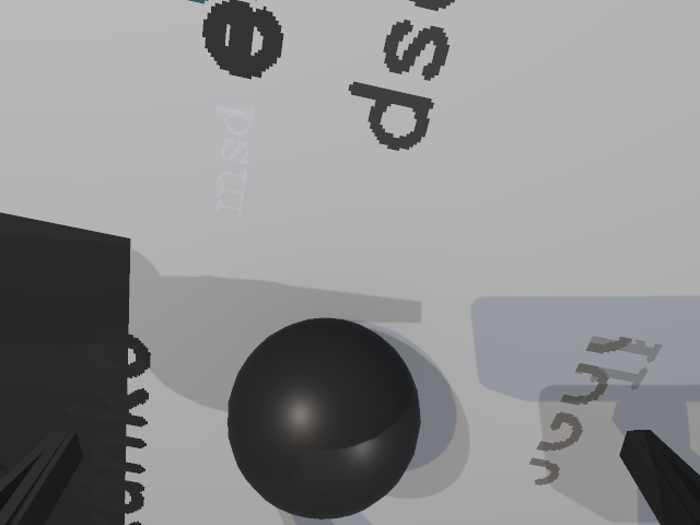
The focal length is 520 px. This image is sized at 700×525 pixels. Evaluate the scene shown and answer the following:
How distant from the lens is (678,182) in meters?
0.126

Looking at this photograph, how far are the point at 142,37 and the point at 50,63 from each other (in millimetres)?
23

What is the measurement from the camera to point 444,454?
168mm

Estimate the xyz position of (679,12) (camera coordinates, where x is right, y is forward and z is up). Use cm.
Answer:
(7.0, 11.0, 5.3)

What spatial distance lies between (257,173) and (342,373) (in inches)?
2.09

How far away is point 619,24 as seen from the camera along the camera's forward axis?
0.112 meters

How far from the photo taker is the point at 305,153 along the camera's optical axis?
4.98 inches

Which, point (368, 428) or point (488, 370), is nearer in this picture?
point (368, 428)

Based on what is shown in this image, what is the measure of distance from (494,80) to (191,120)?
71 millimetres

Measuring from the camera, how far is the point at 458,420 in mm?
162

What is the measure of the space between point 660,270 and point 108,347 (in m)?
0.155

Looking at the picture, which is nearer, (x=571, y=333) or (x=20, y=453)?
(x=571, y=333)

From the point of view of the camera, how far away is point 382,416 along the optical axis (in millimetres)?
112

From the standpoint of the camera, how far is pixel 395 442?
114mm

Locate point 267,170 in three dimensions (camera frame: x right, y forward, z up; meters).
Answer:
(-0.020, 0.129, 0.023)

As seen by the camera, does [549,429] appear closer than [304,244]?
No

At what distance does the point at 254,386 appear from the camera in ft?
0.380
